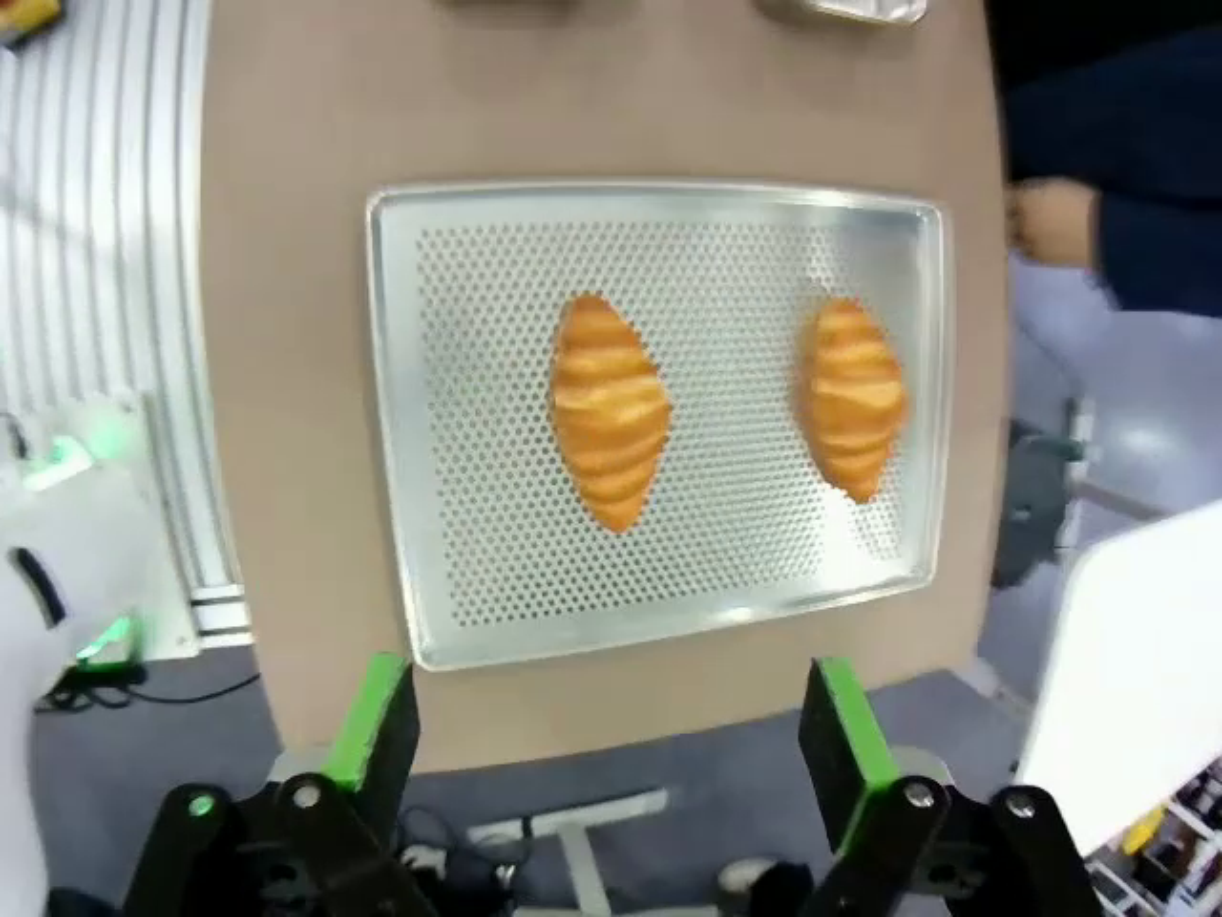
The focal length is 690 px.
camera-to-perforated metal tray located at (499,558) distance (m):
0.446
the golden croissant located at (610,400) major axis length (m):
0.135
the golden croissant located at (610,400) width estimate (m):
0.069
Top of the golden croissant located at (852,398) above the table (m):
0.053
